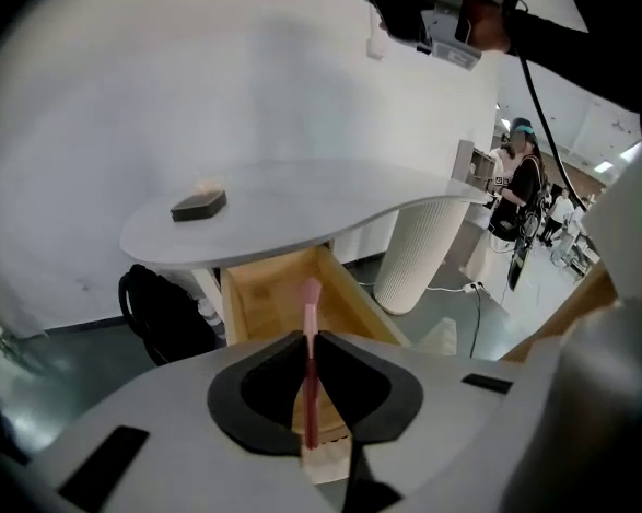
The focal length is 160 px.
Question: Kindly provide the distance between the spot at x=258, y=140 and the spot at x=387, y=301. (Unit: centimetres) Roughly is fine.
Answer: 100

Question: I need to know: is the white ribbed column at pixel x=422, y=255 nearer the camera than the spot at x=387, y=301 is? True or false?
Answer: True.

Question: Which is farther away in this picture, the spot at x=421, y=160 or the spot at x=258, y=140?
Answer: spot at x=421, y=160

